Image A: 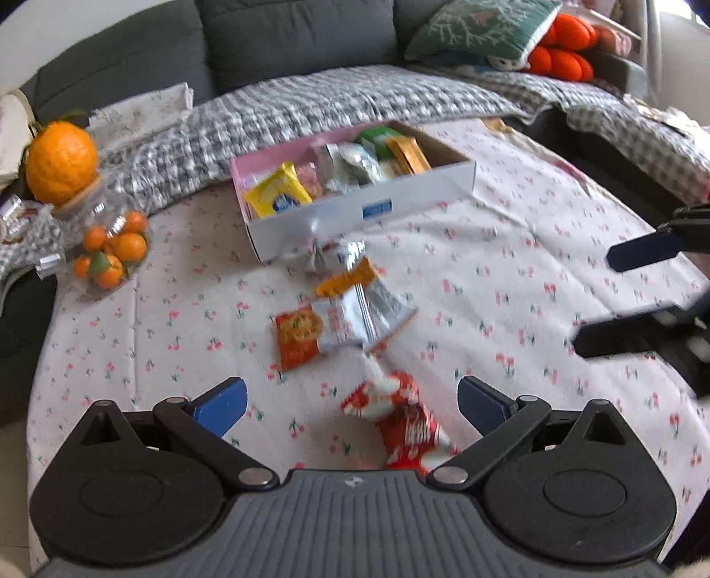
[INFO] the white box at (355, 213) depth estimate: 306mm
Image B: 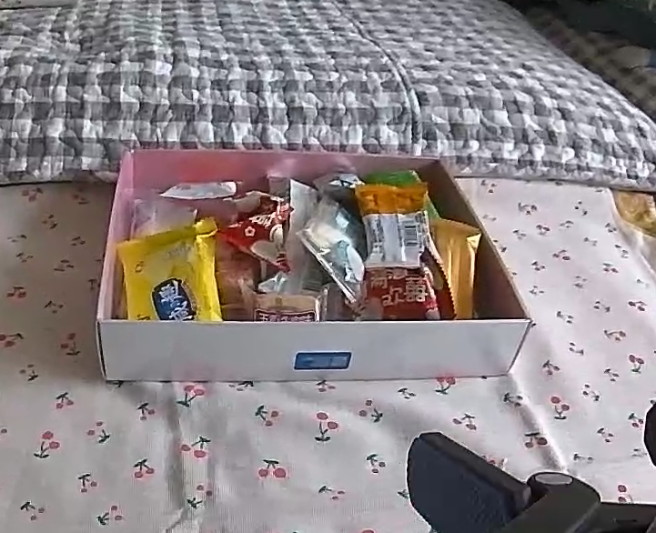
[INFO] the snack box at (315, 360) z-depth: 375mm
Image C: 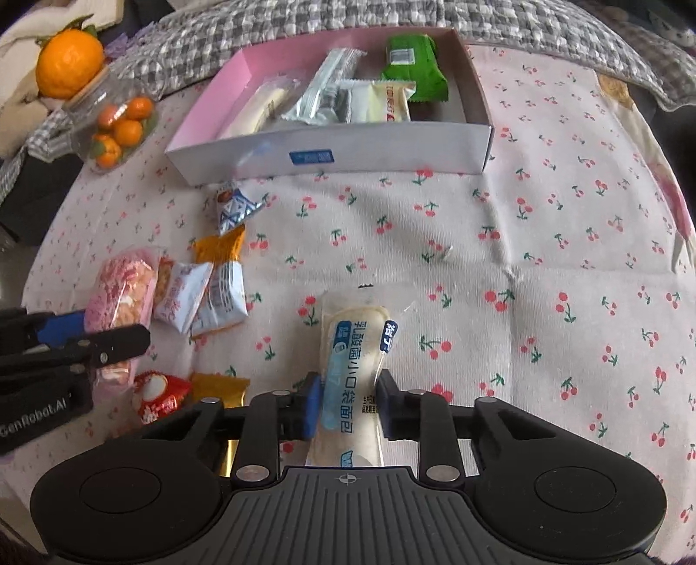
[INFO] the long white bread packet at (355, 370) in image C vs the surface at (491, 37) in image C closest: The long white bread packet at (355, 370) in image C
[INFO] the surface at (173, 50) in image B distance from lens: 567mm
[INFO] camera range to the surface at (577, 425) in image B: 383mm
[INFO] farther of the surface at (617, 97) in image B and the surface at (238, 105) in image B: The surface at (617, 97) in image B
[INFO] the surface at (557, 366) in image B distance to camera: 423mm
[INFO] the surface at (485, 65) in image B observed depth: 663mm
